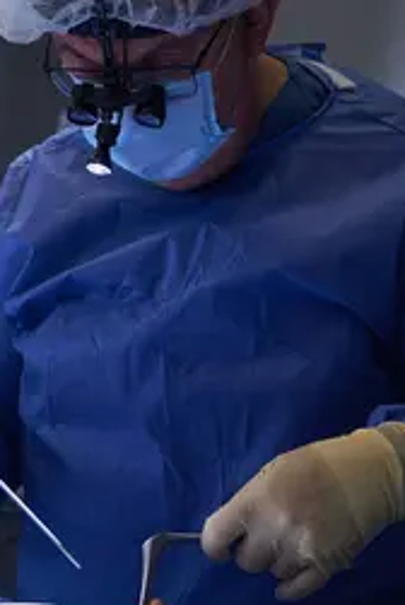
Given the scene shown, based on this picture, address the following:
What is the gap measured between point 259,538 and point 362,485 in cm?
9

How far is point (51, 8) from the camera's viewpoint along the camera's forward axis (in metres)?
1.28

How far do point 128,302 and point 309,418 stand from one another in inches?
8.6

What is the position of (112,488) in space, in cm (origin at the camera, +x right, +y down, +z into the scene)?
(-9, 18, 132)

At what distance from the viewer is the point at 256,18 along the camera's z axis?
1383 mm

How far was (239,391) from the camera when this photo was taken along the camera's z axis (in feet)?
4.19

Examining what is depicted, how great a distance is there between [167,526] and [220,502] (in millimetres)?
55

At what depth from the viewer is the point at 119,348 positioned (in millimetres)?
1325

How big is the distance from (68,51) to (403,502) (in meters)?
0.53

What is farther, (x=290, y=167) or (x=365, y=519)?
(x=290, y=167)

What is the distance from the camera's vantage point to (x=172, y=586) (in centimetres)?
127

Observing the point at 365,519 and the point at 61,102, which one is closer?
the point at 365,519

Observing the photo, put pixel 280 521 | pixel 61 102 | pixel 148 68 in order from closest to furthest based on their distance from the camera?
1. pixel 280 521
2. pixel 148 68
3. pixel 61 102

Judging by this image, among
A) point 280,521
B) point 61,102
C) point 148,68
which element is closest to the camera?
point 280,521

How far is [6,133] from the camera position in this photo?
8.51 feet

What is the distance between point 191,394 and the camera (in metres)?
1.29

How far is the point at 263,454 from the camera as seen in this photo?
1270mm

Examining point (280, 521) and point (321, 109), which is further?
point (321, 109)

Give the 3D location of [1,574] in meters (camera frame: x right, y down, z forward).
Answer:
(-0.38, 0.51, 2.56)

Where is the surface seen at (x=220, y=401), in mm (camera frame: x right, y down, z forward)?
(17, 92, 1280)

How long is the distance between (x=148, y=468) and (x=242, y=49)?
0.42 m

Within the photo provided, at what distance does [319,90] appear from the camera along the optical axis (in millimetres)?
1417

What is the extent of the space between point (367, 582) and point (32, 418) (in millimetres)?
383
